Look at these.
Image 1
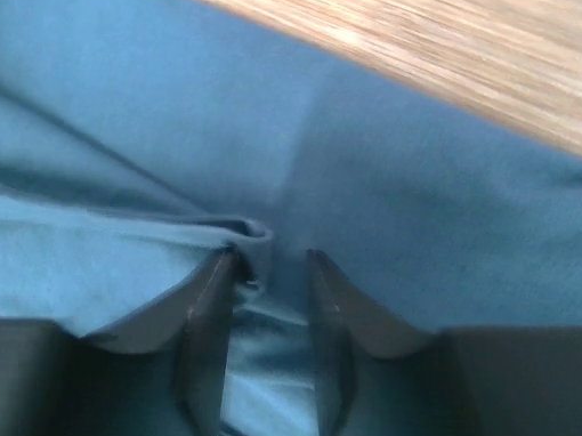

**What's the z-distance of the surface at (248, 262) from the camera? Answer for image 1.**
Around 15.0 cm

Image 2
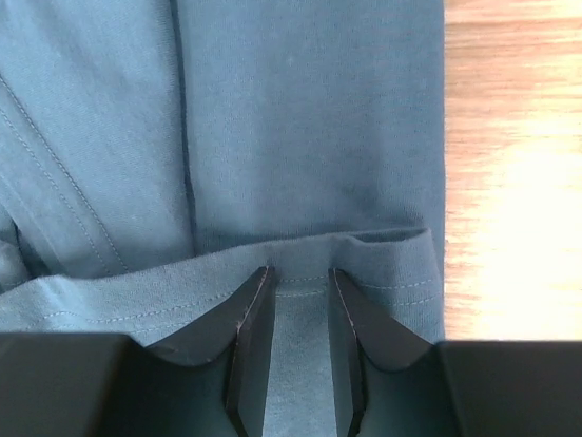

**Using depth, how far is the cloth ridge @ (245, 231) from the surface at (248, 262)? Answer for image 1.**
Around 1.1 cm

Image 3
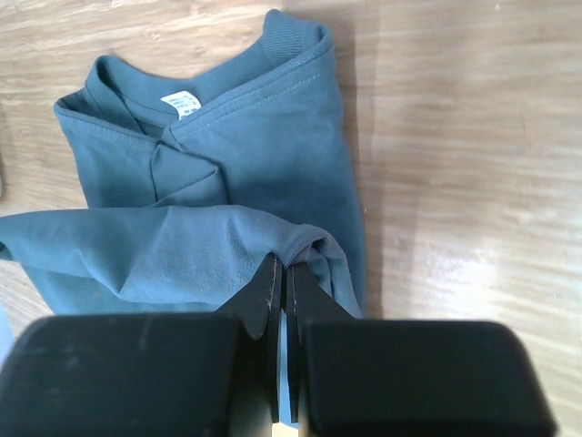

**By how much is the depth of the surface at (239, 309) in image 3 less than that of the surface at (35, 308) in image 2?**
7.2 cm

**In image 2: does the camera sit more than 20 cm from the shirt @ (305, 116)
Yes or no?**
No

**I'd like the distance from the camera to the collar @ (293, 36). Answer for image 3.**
Around 16.5 cm

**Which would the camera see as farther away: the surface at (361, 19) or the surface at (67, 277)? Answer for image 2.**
The surface at (67, 277)

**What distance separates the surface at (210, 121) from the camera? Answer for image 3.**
Around 19.8 cm

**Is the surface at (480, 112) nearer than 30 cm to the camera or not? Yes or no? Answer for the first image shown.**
Yes

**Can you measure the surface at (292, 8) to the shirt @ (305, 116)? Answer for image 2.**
Around 3.3 cm

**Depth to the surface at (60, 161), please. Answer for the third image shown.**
Around 33.0 cm

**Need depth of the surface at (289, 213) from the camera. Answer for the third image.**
Around 19.4 cm

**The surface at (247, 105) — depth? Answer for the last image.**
Around 18.0 cm

